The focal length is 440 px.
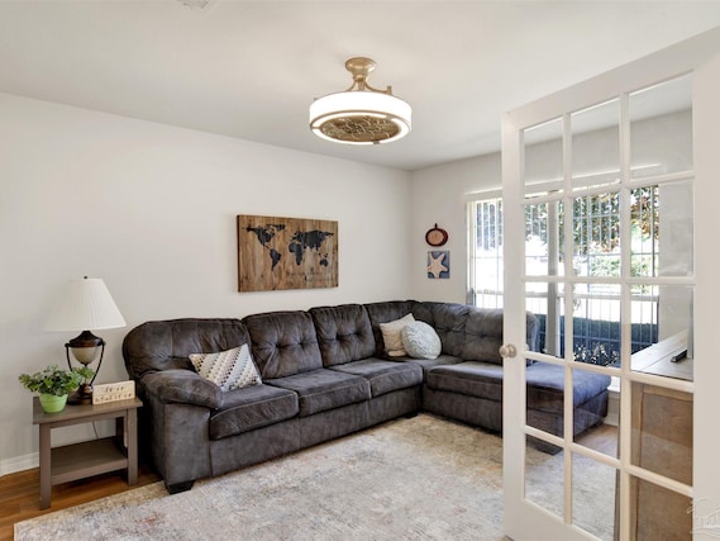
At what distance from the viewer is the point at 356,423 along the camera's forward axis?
3.43m

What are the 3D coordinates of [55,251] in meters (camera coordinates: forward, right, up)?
(2.94, -2.07, 0.13)

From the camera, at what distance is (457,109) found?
314 centimetres

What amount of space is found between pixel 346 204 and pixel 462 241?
1.32m

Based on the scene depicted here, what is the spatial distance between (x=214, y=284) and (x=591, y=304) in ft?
9.46

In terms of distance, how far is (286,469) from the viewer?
9.44 ft

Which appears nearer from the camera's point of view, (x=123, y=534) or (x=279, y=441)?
(x=123, y=534)

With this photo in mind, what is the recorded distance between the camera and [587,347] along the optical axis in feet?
5.93

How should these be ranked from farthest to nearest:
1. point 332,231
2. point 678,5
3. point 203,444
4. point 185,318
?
1. point 332,231
2. point 185,318
3. point 203,444
4. point 678,5

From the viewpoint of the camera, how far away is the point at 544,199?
6.43 ft

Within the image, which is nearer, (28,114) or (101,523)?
(101,523)

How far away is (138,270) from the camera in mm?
3291

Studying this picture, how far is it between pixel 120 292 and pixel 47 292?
45 centimetres

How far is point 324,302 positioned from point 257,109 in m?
2.05

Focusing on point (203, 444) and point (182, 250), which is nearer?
point (203, 444)

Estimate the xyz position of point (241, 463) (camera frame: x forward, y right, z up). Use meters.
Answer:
(2.80, -0.77, -1.24)

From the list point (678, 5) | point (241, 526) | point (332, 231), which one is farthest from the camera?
point (332, 231)

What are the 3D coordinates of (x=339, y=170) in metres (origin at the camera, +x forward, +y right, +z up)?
(4.61, -0.22, 1.05)

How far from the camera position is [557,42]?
7.21ft

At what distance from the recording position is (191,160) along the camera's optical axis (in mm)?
3554

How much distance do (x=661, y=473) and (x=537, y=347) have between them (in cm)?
64

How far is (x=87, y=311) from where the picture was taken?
262 centimetres

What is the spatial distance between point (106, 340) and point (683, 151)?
3.47m
